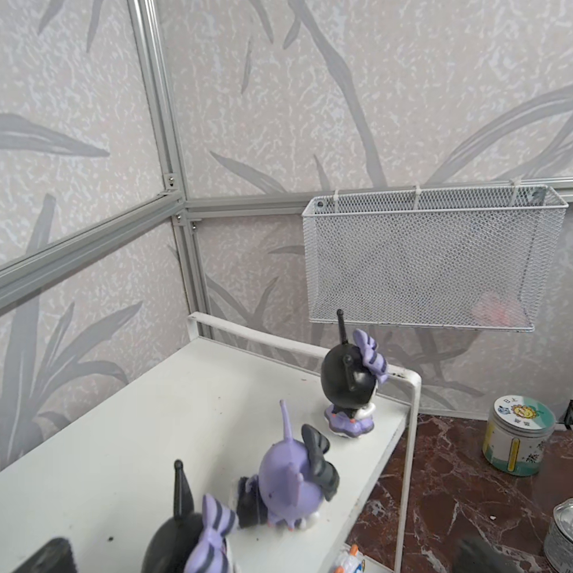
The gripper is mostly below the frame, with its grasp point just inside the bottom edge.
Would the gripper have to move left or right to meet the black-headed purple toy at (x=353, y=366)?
Right
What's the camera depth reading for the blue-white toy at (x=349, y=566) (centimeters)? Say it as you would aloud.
Thirty-one centimetres
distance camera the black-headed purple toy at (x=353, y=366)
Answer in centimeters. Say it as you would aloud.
Twenty-one centimetres
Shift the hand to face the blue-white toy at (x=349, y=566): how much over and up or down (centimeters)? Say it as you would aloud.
Right seven centimetres and down twenty centimetres
